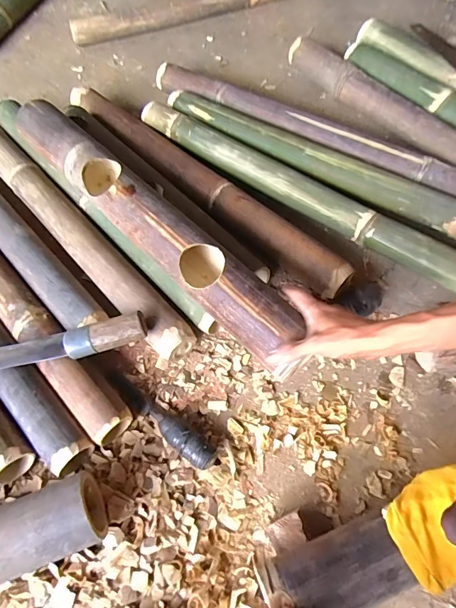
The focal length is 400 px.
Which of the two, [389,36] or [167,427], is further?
[389,36]

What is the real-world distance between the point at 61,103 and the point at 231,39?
0.404 metres

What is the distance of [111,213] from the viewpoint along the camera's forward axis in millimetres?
581

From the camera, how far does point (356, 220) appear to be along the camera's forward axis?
63.4cm

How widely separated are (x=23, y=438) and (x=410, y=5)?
1.141 metres

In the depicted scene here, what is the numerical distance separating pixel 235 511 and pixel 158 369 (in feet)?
0.712

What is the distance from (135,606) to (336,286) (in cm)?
47.2

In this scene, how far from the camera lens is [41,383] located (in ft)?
1.783

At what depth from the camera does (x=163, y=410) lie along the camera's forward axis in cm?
56.7

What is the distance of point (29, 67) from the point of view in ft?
2.953

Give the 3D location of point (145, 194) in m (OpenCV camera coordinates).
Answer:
(-0.115, -0.152, 0.559)

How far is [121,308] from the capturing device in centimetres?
59.2

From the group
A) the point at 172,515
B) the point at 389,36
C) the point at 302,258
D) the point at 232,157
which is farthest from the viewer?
the point at 389,36

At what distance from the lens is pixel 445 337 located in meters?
0.372

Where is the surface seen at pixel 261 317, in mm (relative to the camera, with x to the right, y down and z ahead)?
(40, 16, 478)

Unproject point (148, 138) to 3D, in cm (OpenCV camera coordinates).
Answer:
(-14.1, -29.6, 72.0)

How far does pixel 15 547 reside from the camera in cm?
43.0

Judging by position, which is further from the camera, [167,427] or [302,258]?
[302,258]

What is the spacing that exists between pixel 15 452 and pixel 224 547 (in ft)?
0.930

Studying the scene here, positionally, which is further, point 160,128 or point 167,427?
point 160,128

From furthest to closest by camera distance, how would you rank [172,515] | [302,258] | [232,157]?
[232,157] → [302,258] → [172,515]

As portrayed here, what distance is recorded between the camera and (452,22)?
861 mm

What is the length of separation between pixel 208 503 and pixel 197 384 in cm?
15.5
